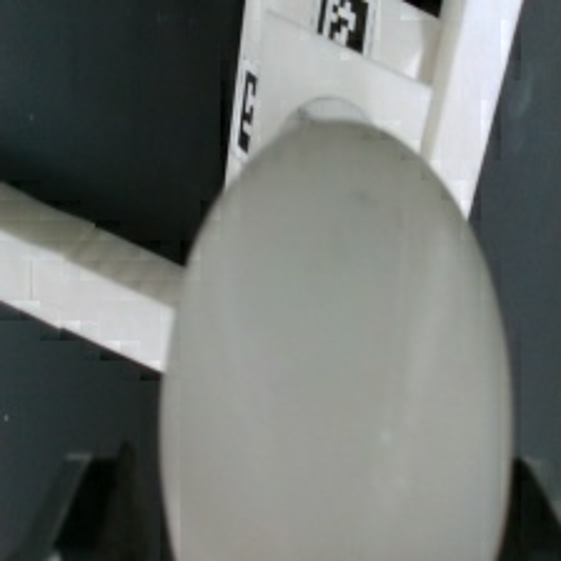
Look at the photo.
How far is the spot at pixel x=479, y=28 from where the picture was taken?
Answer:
15.6cm
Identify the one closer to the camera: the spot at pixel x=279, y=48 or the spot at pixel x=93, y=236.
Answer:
the spot at pixel x=279, y=48
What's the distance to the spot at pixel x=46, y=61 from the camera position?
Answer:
19.7cm
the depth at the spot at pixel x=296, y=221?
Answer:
7.1cm
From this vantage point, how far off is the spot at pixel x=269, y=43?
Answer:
12.9cm
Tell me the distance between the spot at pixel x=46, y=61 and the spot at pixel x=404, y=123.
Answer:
17.4cm
